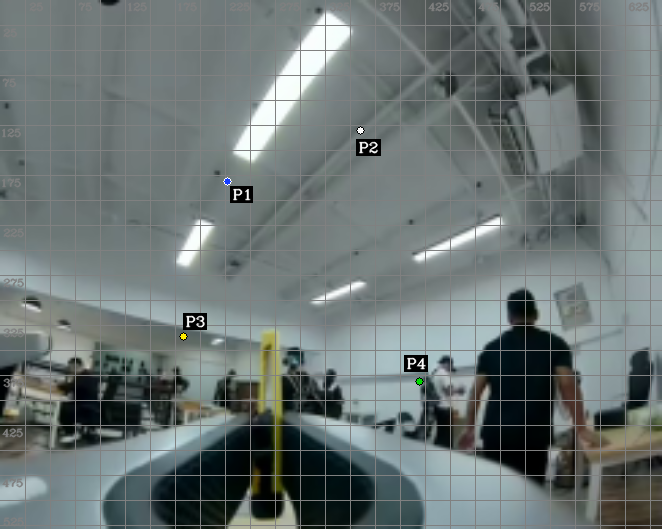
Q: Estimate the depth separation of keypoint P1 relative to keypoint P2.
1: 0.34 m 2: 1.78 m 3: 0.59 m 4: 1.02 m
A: 3
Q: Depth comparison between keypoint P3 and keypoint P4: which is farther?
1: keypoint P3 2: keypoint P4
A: 1
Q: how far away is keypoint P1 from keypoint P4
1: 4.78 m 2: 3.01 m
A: 1
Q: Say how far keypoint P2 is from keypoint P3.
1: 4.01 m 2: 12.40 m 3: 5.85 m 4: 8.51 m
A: 3
